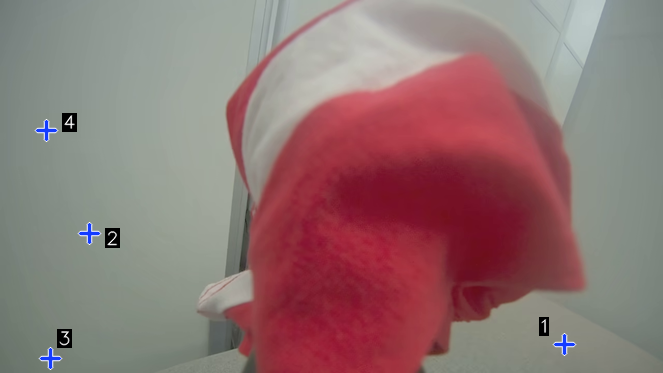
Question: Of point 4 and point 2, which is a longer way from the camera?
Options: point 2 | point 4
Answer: point 2

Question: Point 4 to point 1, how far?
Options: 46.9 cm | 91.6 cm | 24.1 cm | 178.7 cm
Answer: 91.6 cm

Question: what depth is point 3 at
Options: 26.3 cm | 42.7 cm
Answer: 42.7 cm

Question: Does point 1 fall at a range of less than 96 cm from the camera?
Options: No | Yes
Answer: Yes

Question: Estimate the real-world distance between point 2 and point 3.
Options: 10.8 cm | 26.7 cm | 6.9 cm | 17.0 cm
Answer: 26.7 cm

